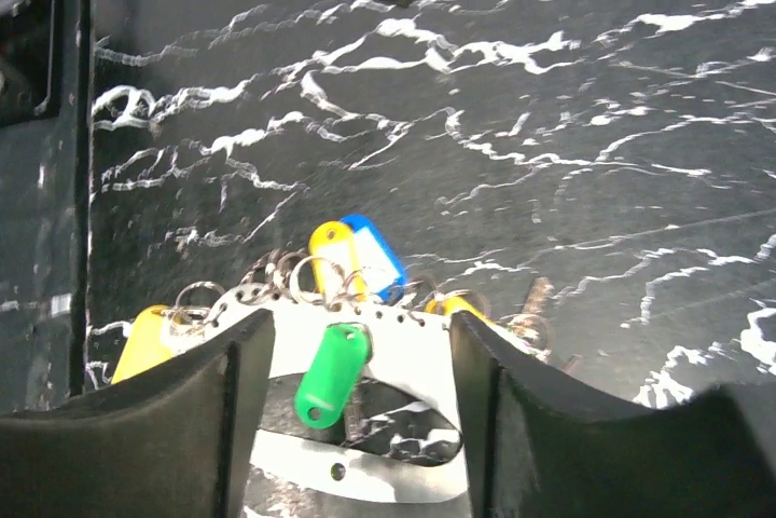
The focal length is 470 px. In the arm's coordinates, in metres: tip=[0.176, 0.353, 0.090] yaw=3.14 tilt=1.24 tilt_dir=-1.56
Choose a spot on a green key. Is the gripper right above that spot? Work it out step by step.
Green key: at (331, 378)
Spot straight below the gripper: (372, 355)
Gap right in the picture ≈ -0.018 m
Gap up in the picture ≈ -0.011 m
Picture right, in the arm's axes = (cos(yaw), sin(yaw)) = (cos(3.14), sin(3.14)) = (-1.000, 0.002)
Picture up, in the arm's axes = (-sin(yaw), cos(yaw)) = (-0.002, -1.000)
Move = gap right × picture right + gap up × picture up = -0.018 × (-1.000, 0.002) + (-0.011) × (-0.002, -1.000) = (0.018, 0.011) m
Target = tip + move = (0.176, 0.353) + (0.018, 0.011) = (0.194, 0.364) m
Length of the move = √(0.018² + 0.011²) = 0.021 m
Lined up (within 0.02 m)? 0.021 ≥ 0.02, so no
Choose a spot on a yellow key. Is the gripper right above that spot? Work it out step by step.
Yellow key: at (147, 353)
Spot straight below the gripper: (372, 355)
Gap right in the picture ≈ -0.106 m
Gap up in the picture ≈ 0.003 m
Picture right, in the arm's axes = (cos(yaw), sin(yaw)) = (cos(3.14), sin(3.14)) = (-1.000, 0.002)
Picture up, in the arm's axes = (-sin(yaw), cos(yaw)) = (-0.002, -1.000)
Move = gap right × picture right + gap up × picture up = -0.106 × (-1.000, 0.002) + 0.003 × (-0.002, -1.000) = (0.106, -0.003) m
Target = tip + move = (0.176, 0.353) + (0.106, -0.003) = (0.282, 0.350) m
Length of the move = √(0.106² + (-0.003)²) = 0.106 m
Lined up (within 0.02 m)? 0.106 ≥ 0.02, so no
